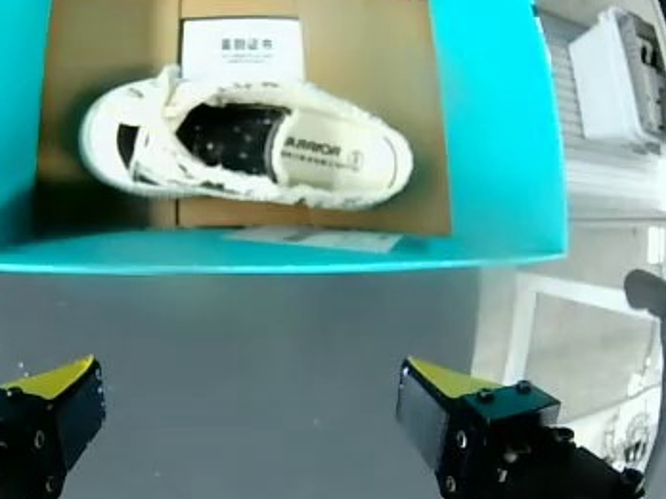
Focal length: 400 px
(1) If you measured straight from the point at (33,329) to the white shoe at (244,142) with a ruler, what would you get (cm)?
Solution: ~27.4 centimetres.
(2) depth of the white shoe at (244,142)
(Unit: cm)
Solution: ~26.3 centimetres.
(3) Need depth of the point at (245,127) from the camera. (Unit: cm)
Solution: ~26.6 centimetres.
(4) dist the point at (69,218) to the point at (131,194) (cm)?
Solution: ~6.4 centimetres.
